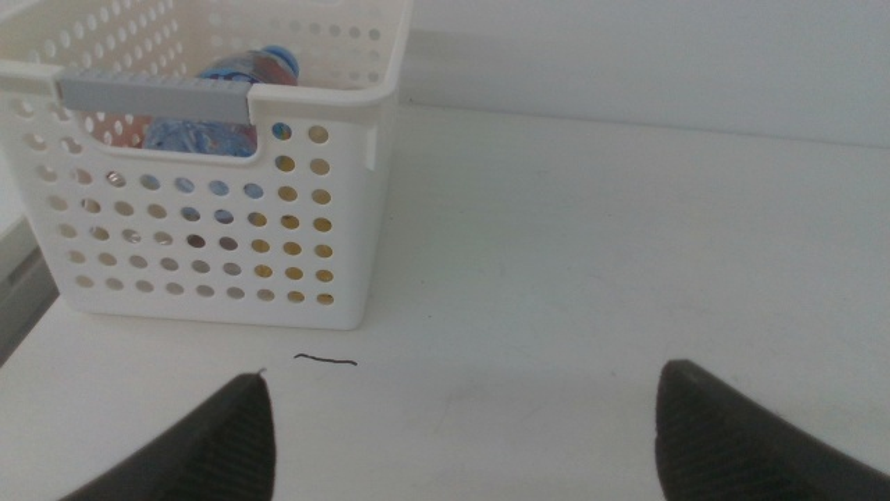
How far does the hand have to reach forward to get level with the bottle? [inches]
12.7 inches
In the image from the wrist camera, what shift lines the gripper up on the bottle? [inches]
4.6 inches to the left and 1.3 inches up
